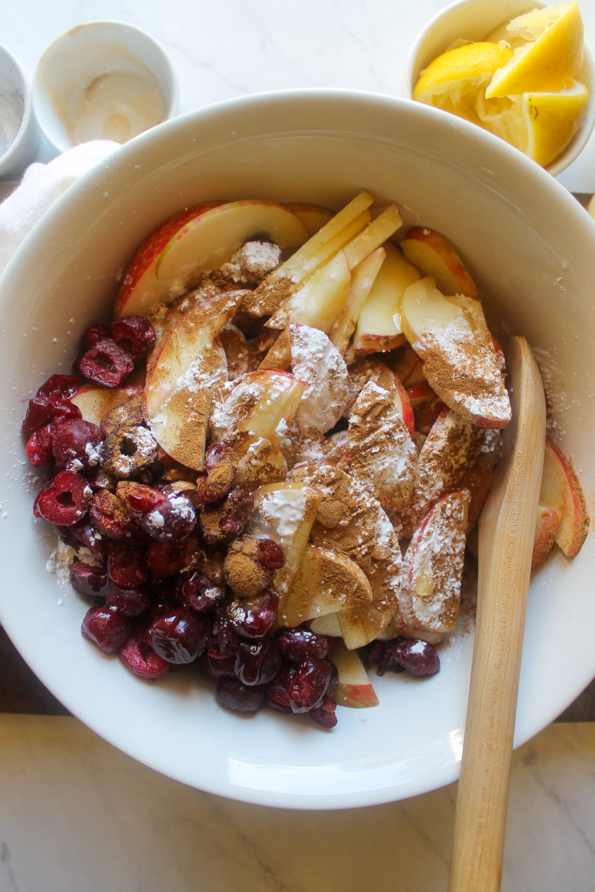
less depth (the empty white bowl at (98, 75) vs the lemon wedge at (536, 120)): lemon wedge
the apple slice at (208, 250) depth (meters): 0.282
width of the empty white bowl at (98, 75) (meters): 0.069
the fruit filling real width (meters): 0.193
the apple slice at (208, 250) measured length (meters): 0.073
